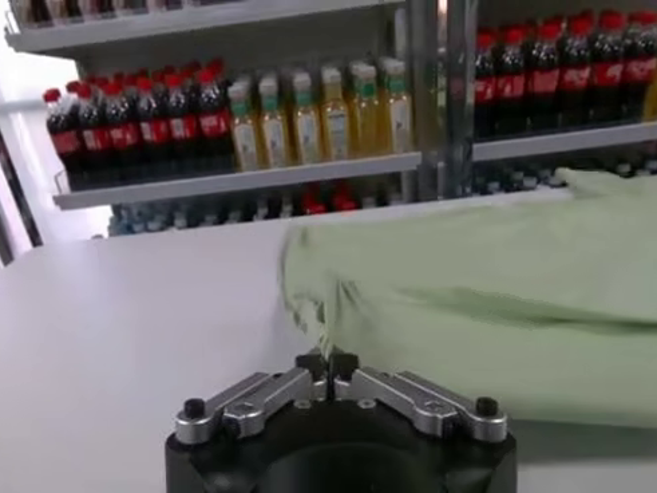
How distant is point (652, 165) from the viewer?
122.5 centimetres

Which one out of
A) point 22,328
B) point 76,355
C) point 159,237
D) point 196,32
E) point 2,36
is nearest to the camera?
point 76,355

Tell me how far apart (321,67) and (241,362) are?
0.952 m

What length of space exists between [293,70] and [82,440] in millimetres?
1007

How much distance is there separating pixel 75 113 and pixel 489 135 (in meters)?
0.971

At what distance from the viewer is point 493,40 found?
39.08 inches

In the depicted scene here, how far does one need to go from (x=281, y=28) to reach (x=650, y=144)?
1081 mm

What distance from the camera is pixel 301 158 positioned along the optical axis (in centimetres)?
104.9

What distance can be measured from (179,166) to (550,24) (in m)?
0.898

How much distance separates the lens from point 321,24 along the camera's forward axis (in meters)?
1.260

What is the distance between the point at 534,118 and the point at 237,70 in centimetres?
80.4

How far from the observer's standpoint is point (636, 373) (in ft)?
0.846

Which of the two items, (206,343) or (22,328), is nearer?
(206,343)

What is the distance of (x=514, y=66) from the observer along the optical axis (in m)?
1.011

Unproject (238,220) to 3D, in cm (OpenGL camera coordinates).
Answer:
(-24.7, 7.1, -119.6)

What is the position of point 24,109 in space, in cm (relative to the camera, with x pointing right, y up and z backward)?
(-112.6, 50.8, -155.6)

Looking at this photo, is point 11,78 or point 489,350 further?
point 11,78

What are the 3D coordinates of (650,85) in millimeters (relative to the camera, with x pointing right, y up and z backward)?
(735, 367, -1060)

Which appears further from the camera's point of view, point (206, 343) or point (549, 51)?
point (549, 51)

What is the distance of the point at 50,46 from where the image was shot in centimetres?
92.7

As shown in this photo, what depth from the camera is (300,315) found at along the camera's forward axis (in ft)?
1.109

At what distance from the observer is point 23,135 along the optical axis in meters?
1.595

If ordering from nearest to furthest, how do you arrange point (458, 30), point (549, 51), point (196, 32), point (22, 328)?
1. point (22, 328)
2. point (458, 30)
3. point (549, 51)
4. point (196, 32)
